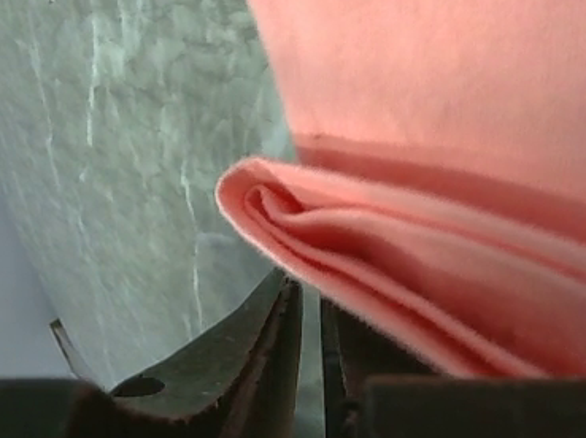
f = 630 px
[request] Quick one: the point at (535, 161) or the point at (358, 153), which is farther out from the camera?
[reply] the point at (358, 153)
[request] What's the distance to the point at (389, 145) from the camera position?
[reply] 10.1 centimetres
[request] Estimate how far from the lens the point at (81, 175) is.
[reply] 31.2 centimetres
